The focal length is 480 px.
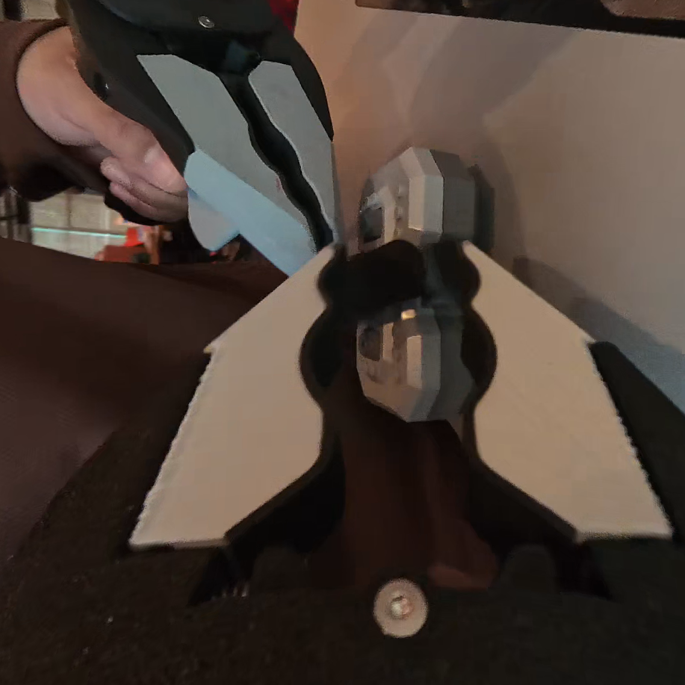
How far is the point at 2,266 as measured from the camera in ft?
0.777

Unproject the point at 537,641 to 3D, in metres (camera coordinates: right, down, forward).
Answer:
(0.020, 0.030, 0.050)

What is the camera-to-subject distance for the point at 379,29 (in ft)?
0.902

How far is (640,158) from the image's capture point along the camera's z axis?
0.121 meters

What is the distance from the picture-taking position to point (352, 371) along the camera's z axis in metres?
0.237

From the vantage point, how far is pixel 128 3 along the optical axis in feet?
0.557

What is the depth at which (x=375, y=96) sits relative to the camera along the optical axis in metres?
0.280

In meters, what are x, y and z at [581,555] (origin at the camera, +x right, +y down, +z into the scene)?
(0.031, 0.027, 0.062)

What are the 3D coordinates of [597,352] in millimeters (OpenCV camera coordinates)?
(50, 1, 88)

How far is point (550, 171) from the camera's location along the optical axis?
0.501ft

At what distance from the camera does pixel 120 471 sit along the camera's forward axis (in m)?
0.077

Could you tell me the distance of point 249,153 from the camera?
6.82 inches
